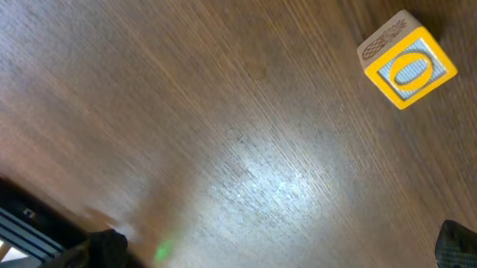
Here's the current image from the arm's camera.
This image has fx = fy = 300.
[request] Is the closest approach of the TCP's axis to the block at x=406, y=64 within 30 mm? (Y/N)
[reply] N
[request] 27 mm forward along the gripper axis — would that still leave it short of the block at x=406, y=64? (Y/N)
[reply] Y
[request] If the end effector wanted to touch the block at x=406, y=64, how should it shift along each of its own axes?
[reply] right by 61 mm / up by 44 mm / forward by 64 mm
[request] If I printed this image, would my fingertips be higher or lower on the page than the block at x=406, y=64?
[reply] lower
